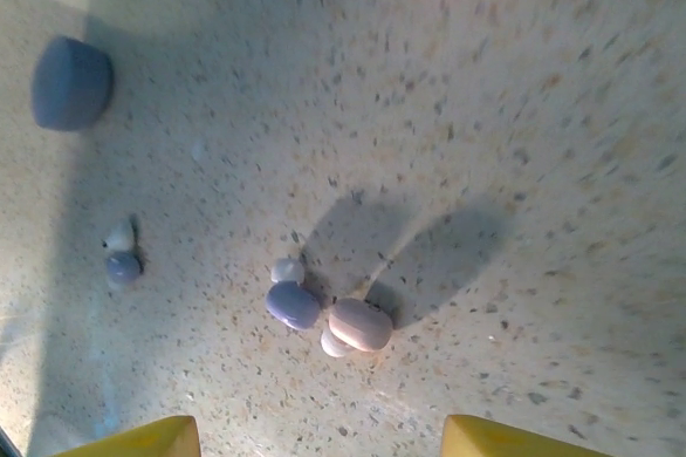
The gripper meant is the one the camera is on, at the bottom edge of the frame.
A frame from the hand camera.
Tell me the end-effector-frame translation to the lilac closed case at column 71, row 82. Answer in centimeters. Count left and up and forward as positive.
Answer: (12.9, 5.5, 18.8)
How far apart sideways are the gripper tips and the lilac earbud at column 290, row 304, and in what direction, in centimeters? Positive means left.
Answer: 1.0
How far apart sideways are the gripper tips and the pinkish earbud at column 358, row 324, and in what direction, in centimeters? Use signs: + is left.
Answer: -1.3
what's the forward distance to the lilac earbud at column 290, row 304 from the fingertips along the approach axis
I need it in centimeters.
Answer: 7.3
